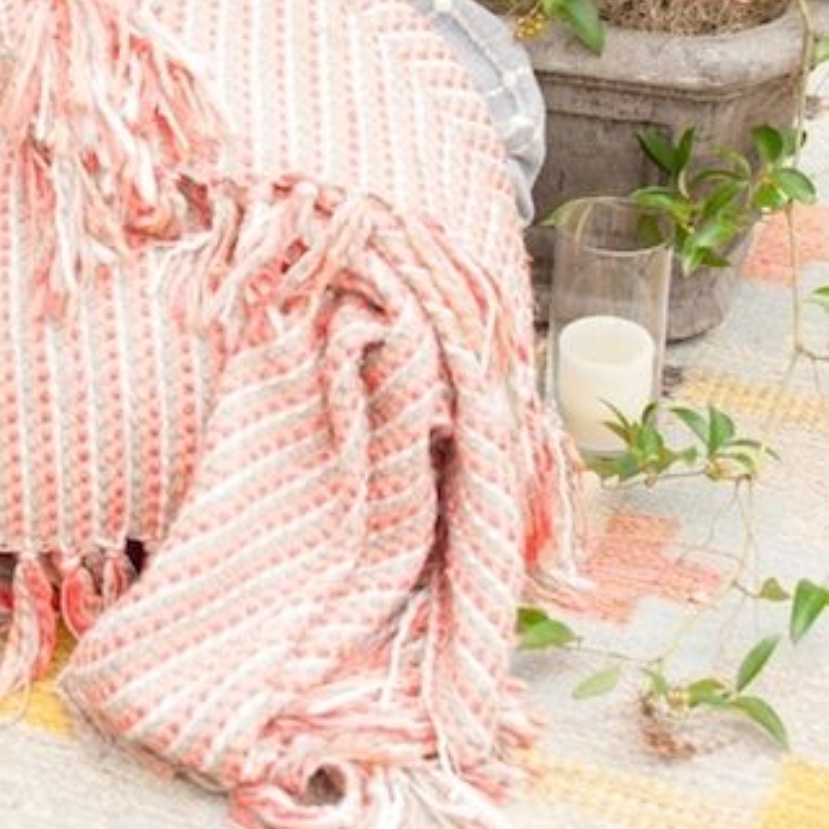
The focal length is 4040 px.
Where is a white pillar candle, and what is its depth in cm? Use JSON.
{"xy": [602, 376], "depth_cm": 297.9}
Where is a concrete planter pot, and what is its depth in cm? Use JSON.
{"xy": [667, 107], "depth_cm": 311.9}
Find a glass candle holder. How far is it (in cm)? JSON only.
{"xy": [607, 317], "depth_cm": 304.2}
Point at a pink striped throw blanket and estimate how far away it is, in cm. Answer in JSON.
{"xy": [231, 348], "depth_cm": 281.1}
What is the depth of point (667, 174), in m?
3.13
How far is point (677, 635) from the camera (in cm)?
284.8
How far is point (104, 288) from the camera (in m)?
2.84
